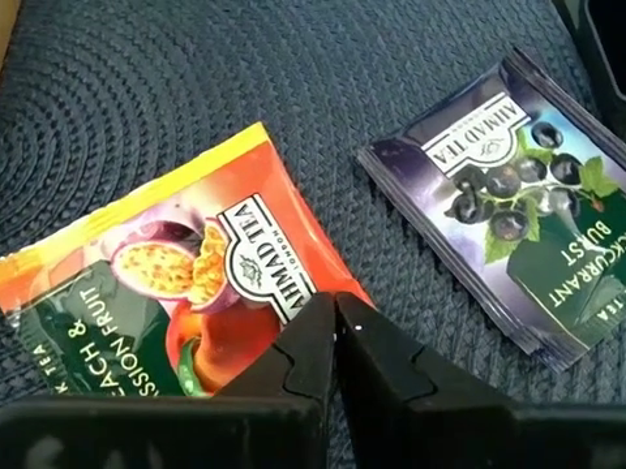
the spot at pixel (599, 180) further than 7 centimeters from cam yes
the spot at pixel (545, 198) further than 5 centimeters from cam yes
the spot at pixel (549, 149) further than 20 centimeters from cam no
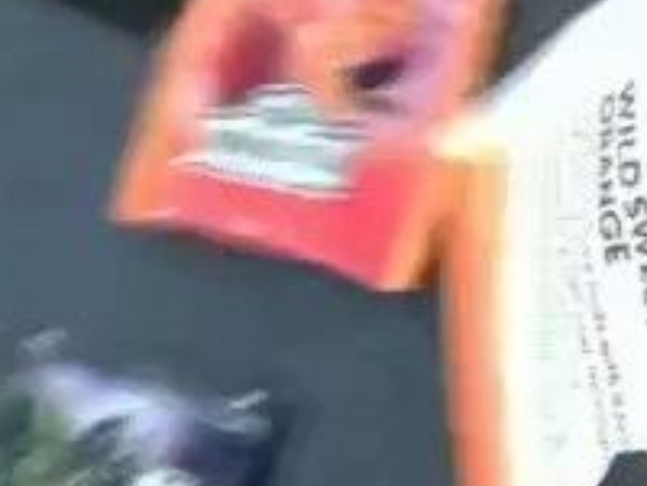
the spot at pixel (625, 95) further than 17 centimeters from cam no
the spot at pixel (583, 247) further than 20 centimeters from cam no
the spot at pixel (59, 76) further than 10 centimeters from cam yes
